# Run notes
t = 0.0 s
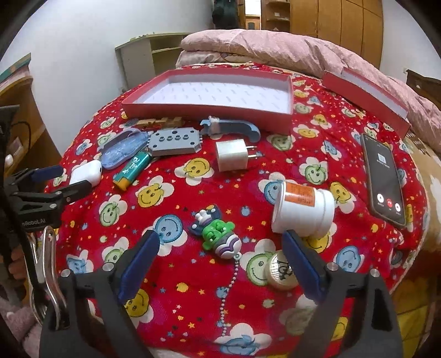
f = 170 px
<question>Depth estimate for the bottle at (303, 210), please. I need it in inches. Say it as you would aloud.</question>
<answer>Four inches.</answer>
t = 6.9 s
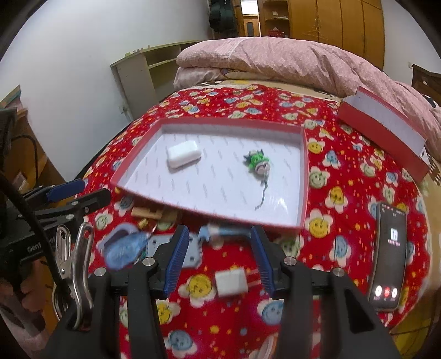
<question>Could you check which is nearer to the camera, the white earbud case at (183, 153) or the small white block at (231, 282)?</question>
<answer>The small white block.</answer>
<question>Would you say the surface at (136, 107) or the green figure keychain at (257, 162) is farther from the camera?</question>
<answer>The surface at (136, 107).</answer>
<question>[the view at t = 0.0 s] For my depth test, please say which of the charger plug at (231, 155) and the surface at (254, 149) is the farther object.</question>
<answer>The surface at (254, 149).</answer>
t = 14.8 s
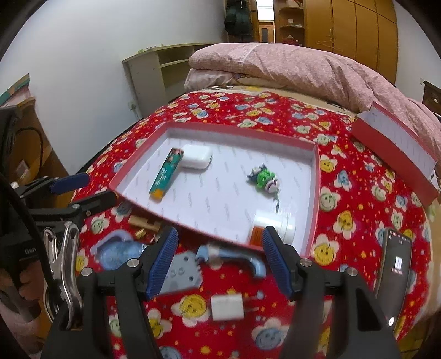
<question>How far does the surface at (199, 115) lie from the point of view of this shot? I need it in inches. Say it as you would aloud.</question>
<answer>Fifteen inches.</answer>
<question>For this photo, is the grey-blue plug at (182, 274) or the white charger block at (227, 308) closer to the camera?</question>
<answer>The white charger block.</answer>
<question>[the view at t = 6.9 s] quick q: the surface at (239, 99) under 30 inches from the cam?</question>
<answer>Yes.</answer>
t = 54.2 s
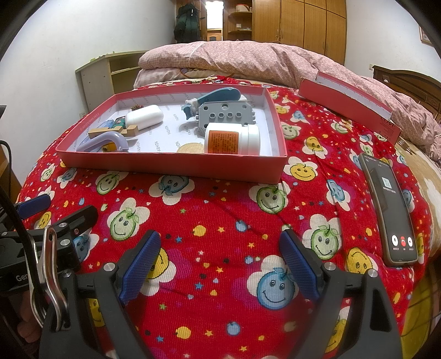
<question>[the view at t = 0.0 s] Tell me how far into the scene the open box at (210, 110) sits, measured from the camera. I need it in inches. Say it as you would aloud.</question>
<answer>Eight inches.</answer>
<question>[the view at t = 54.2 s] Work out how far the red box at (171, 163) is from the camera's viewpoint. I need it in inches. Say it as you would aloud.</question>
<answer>Five inches.</answer>
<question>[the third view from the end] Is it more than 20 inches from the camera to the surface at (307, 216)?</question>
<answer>No.</answer>
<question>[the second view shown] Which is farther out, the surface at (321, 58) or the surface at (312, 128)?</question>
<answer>The surface at (321, 58).</answer>
